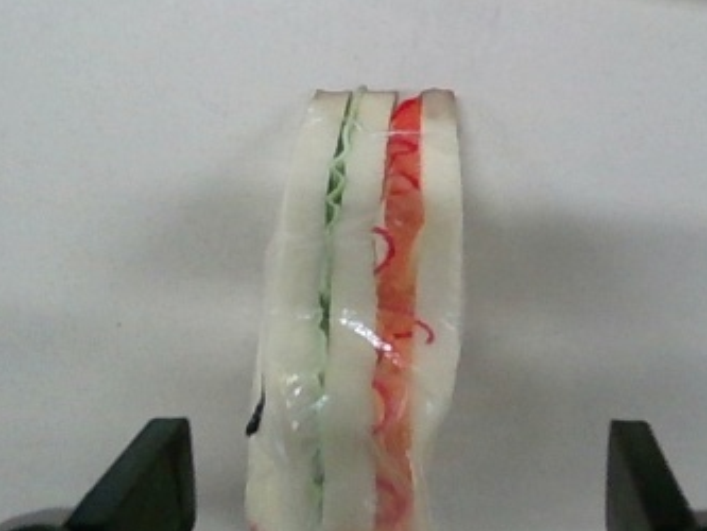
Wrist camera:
Looking at the fingertips, which is closer: the tray at x=18, y=105 or the sandwich at x=359, y=362? Tell me briefly. Answer: The nearer one: the sandwich.
